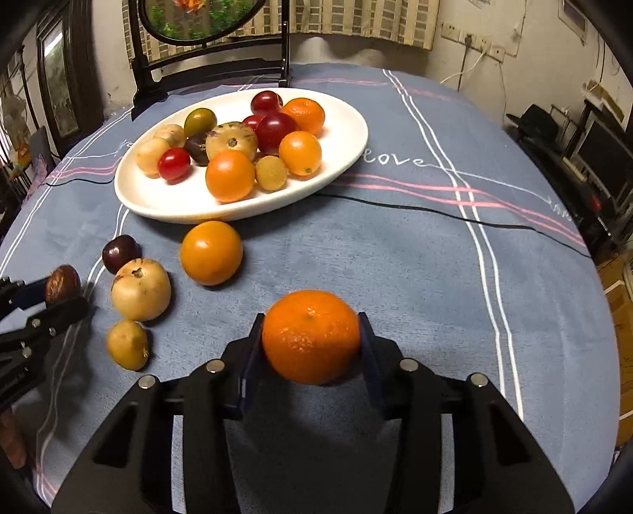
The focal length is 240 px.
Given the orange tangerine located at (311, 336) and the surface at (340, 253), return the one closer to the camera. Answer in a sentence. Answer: Between the surface at (340, 253) and the orange tangerine located at (311, 336), the nearer to the camera turns out to be the orange tangerine located at (311, 336).
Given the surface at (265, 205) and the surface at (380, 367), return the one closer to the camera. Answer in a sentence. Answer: Between the surface at (380, 367) and the surface at (265, 205), the nearer to the camera turns out to be the surface at (380, 367).
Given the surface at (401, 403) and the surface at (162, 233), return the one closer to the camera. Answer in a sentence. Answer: Between the surface at (162, 233) and the surface at (401, 403), the nearer to the camera turns out to be the surface at (401, 403).
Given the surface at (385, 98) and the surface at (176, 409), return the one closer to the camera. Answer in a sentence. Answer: Between the surface at (176, 409) and the surface at (385, 98), the nearer to the camera turns out to be the surface at (176, 409).
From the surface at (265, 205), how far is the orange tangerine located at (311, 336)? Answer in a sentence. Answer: The distance from the surface at (265, 205) to the orange tangerine located at (311, 336) is 8.4 centimetres.
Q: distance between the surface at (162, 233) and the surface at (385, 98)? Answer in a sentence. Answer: The surface at (162, 233) and the surface at (385, 98) sit about 37.1 centimetres from each other.
